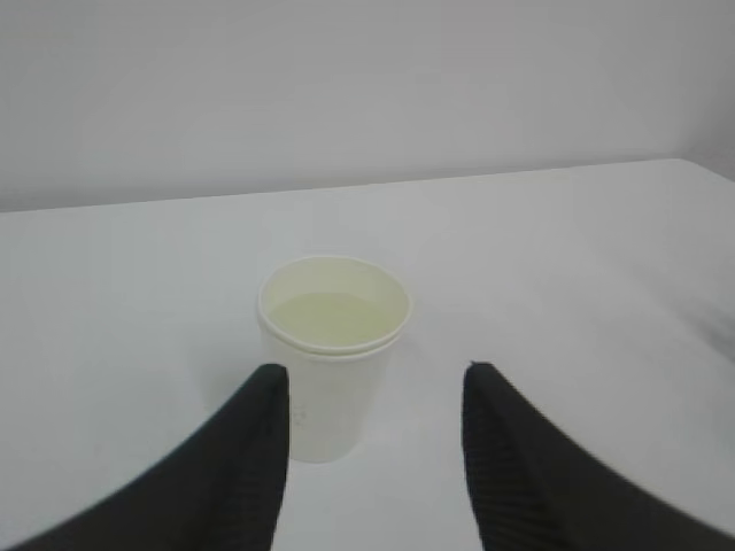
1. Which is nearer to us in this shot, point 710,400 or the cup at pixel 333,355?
The cup at pixel 333,355, I think.
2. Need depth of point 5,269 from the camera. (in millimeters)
370 millimeters, roughly.
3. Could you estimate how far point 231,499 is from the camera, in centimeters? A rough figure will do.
Close to 8 centimeters.
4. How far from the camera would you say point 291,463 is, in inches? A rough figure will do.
I'd say 11 inches.
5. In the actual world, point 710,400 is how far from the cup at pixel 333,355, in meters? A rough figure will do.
Close to 0.28 meters.
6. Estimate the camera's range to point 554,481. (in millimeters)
I'd say 75 millimeters.
